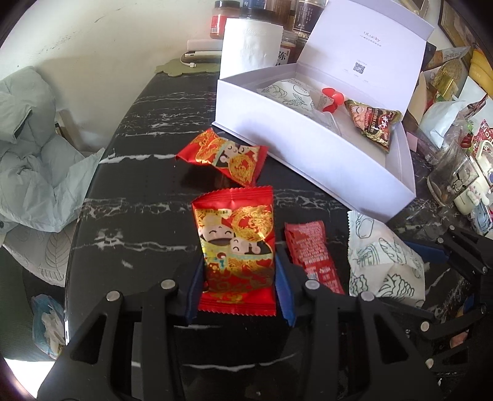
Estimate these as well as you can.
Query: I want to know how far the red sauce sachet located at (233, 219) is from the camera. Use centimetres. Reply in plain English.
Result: Measured from the camera, the red sauce sachet located at (233, 219) is 11.5 centimetres away.
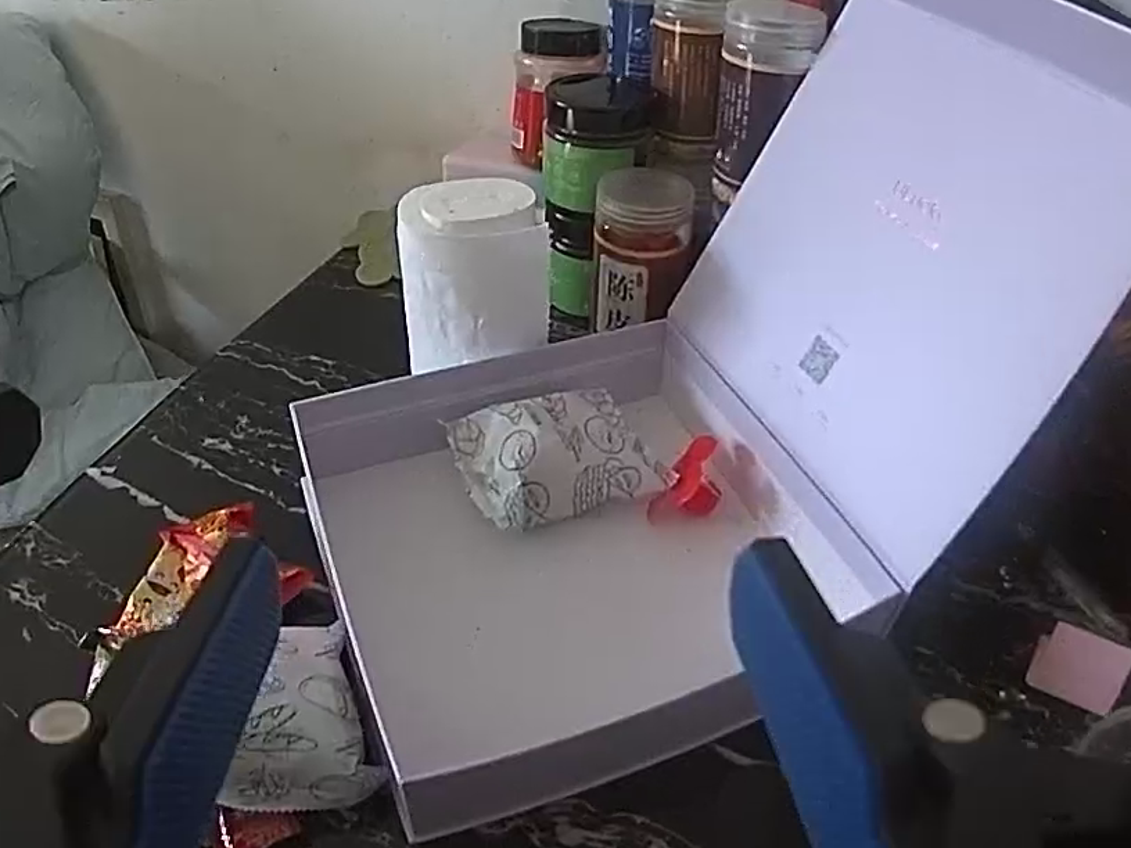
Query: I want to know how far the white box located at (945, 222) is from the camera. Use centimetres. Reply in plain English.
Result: Measured from the camera, the white box located at (945, 222) is 34.5 centimetres away.
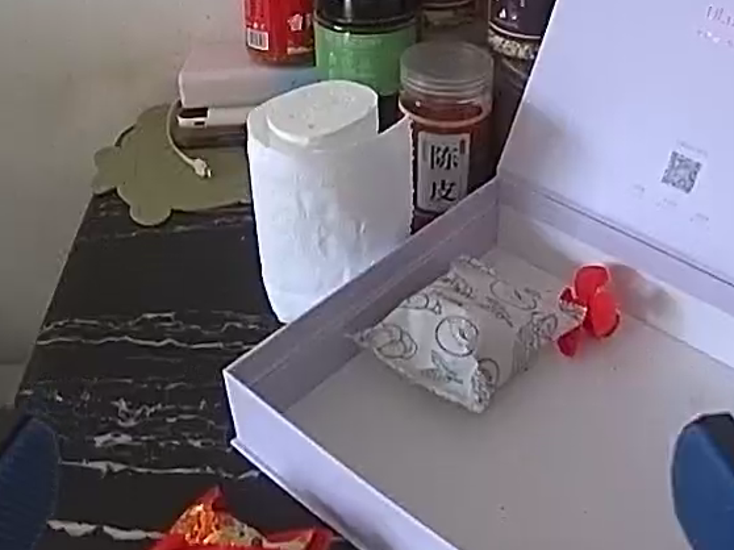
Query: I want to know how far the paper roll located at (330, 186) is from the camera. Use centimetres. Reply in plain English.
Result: Measured from the camera, the paper roll located at (330, 186) is 41.3 centimetres away.
